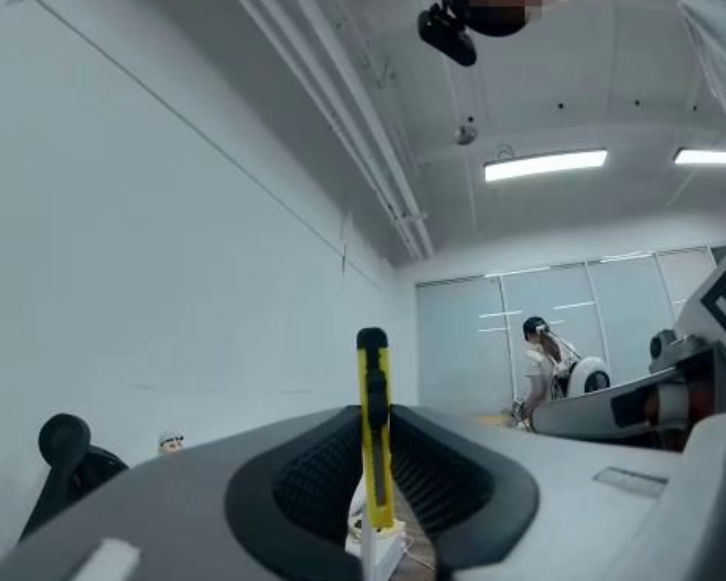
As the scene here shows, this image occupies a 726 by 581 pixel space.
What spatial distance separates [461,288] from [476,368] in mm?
997

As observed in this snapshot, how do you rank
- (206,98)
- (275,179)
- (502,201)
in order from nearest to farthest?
(206,98), (275,179), (502,201)

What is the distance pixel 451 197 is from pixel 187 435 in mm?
3659

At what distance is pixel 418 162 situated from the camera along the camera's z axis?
2.569 m

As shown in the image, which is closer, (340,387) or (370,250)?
(340,387)

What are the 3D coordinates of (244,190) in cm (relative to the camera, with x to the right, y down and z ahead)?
(-62.0, -51.6, 111.5)

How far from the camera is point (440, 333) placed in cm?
277.0

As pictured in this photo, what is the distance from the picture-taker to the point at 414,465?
81 mm

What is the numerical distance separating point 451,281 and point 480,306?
0.484 m

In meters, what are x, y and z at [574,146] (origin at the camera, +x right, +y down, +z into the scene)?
(2.475, -1.709, 1.937)

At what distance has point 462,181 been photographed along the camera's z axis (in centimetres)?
286.4

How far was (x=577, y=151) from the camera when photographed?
142.2cm

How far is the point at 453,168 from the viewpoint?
270.8cm

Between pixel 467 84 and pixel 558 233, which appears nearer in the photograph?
pixel 467 84

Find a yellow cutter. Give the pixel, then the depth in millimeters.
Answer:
(374, 432), 105 millimeters

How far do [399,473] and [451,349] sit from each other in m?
2.831

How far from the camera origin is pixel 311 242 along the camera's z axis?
5.350 feet

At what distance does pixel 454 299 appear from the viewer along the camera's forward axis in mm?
2830
